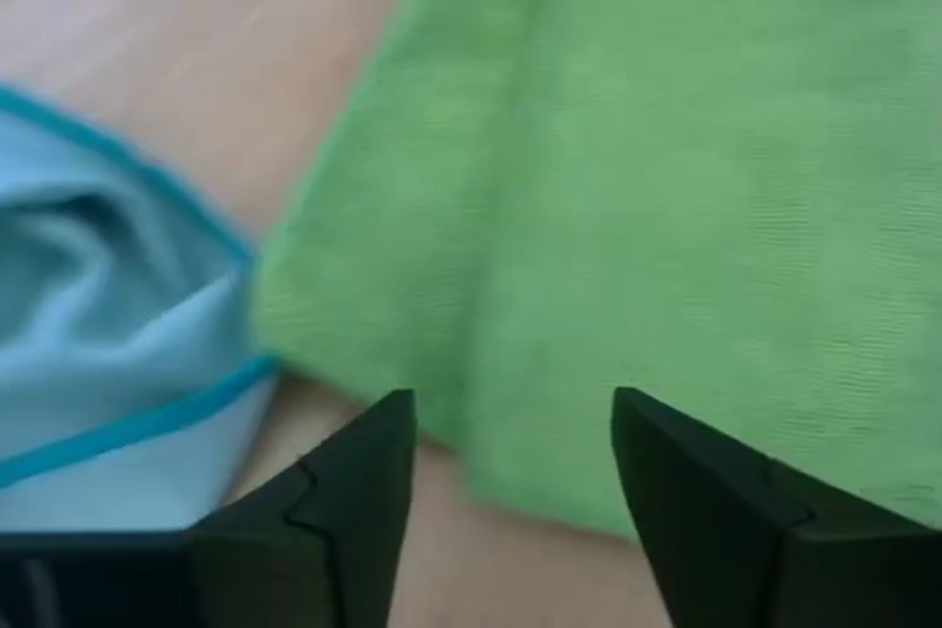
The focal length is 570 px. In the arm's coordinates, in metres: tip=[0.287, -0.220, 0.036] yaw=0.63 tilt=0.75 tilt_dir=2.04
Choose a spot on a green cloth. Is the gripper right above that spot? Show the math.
Green cloth: pixel (632, 197)
Where the gripper would land: (480, 452)
Error right in the image ≈ 0.055 m
Error up in the image ≈ 0.087 m
Image right, in the arm's axes = (cos(yaw), sin(yaw)) = (cos(0.63), sin(0.63)) = (0.808, 0.589)
Image up, in the arm's axes = (-sin(yaw), cos(yaw)) = (-0.589, 0.808)
Move = error right × image right + error up × image up = 0.055 × (0.808, 0.589) + 0.087 × (-0.589, 0.808) = (-0.007, 0.103) m
Goal = tip + move = (0.287, -0.220) + (-0.007, 0.103) = (0.280, -0.117) m
Length of the move = √((-0.007)² + 0.103²) = 0.103 m
Lined up (within 0.02 m)? 0.103 ≥ 0.02, so no
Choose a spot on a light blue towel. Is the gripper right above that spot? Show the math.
Light blue towel: pixel (86, 377)
Where the gripper would land: (480, 452)
Error right in the image ≈ -0.096 m
Error up in the image ≈ 0.013 m
Image right, in the arm's axes = (cos(yaw), sin(yaw)) = (cos(0.63), sin(0.63)) = (0.808, 0.589)
Image up, in the arm's axes = (-sin(yaw), cos(yaw)) = (-0.589, 0.808)
Move = error right × image right + error up × image up = -0.096 × (0.808, 0.589) + 0.013 × (-0.589, 0.808) = (-0.085, -0.046) m
Goal = tip + move = (0.287, -0.220) + (-0.085, -0.046) = (0.202, -0.266) m
Length of the move = √((-0.085)² + (-0.046)²) = 0.097 m
Lined up (within 0.02 m)? 0.097 ≥ 0.02, so no
